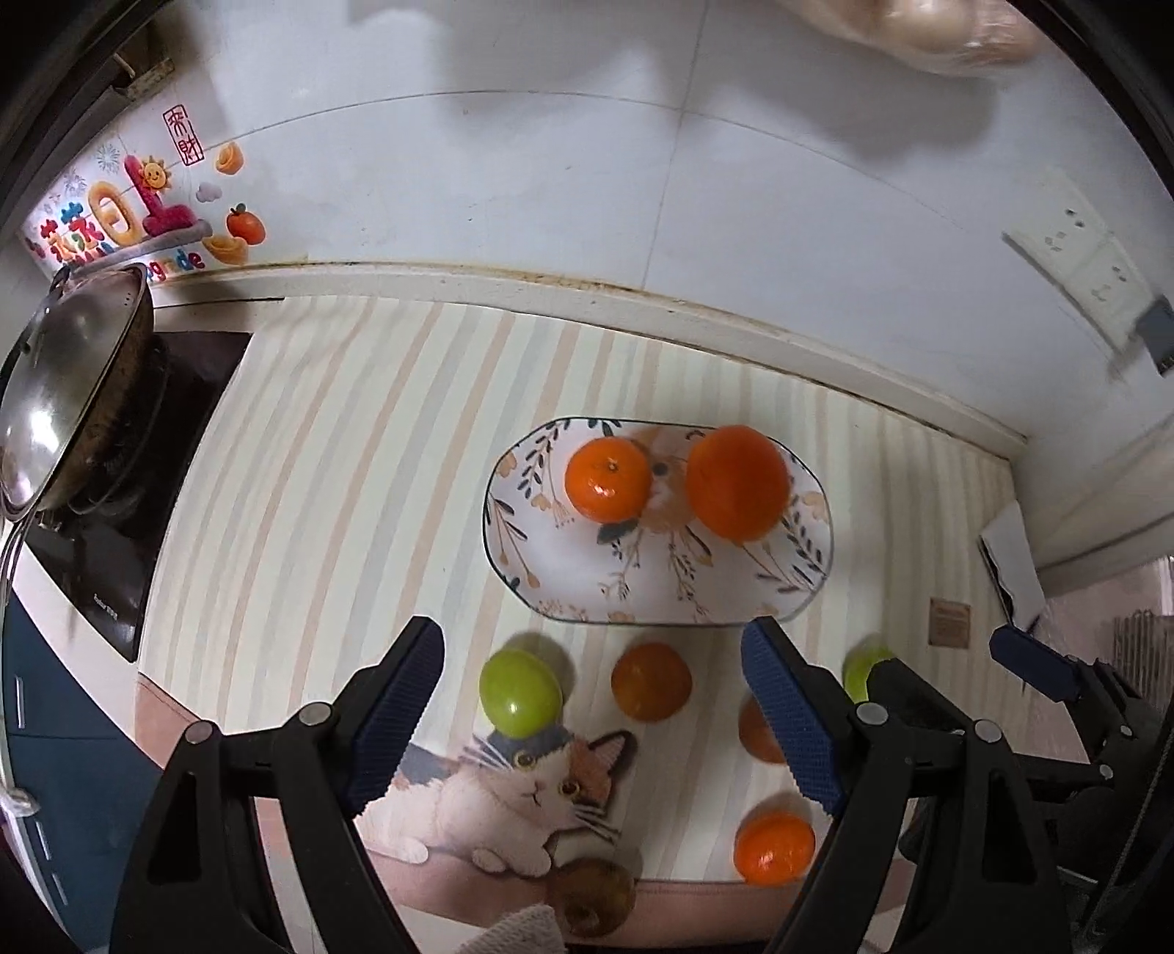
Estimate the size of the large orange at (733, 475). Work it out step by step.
Physical span ≈ 8.2 cm
Opposite edges: (714, 431), (760, 537)
Span in pixels = √((760 - 714)² + (537 - 431)²) = 116 px
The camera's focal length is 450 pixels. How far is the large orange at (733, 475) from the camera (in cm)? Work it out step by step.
Depth = focal length · physical span / span in pixels = 450 · 8.2 / 116 = 31.8 cm
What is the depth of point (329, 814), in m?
0.047
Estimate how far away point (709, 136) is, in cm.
22.1
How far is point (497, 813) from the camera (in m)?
0.269
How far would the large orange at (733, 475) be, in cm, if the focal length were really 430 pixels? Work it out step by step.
Depth = focal length · physical span / span in pixels = 430 · 8.2 / 116 = 30.4 cm
